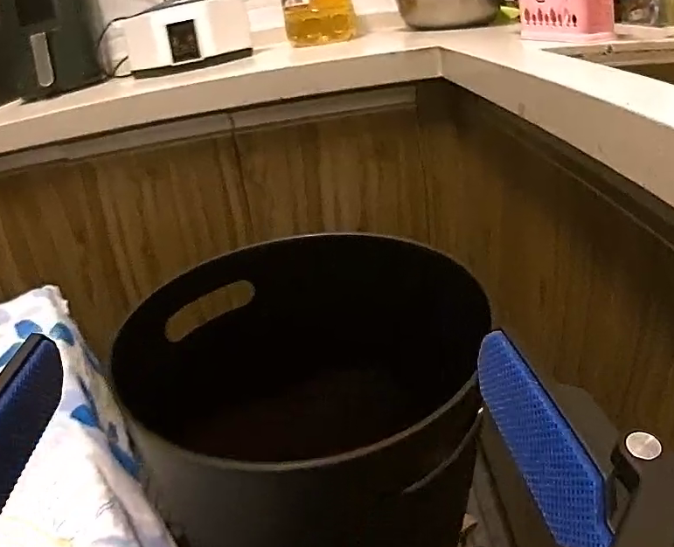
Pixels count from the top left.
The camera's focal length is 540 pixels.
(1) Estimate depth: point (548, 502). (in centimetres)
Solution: 8.4 cm.
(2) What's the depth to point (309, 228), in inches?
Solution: 34.7 in.
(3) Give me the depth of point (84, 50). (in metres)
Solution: 1.008 m.
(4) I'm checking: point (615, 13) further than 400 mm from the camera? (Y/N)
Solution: Y.
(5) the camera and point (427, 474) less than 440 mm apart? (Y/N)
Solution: Y.
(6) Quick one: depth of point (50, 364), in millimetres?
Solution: 101 mm.
